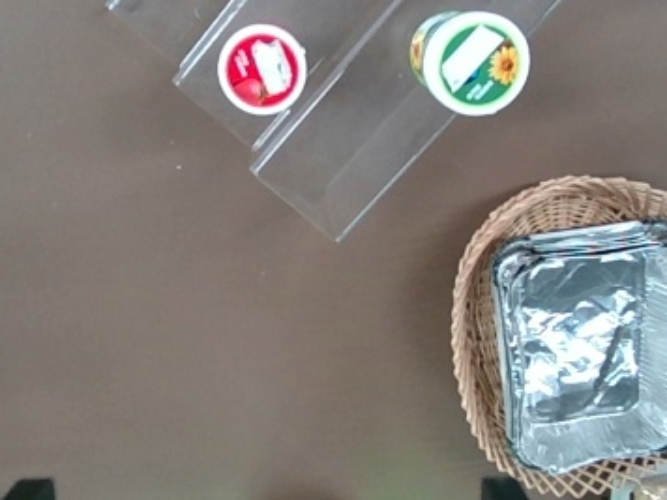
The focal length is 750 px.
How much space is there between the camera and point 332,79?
53.7 cm

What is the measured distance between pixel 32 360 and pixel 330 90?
363mm

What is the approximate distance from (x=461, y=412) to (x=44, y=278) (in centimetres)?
40.3

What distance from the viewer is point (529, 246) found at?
0.588 m

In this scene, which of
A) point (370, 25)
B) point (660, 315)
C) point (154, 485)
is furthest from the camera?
point (154, 485)

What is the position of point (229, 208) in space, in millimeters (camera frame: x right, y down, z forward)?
(-88, -35, 632)

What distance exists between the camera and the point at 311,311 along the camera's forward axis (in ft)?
2.199

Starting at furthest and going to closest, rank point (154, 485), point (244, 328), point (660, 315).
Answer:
point (154, 485)
point (244, 328)
point (660, 315)

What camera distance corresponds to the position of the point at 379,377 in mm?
697

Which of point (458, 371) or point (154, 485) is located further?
point (154, 485)

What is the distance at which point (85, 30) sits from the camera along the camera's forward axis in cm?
57.4

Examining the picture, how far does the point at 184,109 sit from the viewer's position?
60.0 cm

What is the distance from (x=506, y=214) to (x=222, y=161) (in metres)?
0.239

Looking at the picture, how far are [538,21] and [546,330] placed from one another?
249 millimetres

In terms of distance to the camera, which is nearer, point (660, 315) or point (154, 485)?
point (660, 315)

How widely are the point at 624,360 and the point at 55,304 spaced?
493mm

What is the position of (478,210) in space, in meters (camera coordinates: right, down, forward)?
(0.126, -0.034, 0.648)

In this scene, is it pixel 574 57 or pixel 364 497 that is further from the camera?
pixel 364 497

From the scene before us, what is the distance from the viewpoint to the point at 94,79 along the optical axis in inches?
23.14

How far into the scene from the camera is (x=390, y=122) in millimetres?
596

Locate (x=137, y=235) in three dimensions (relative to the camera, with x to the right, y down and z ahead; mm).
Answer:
(-168, -13, 634)

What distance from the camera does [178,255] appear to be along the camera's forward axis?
0.642 meters

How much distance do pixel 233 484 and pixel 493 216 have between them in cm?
36.2
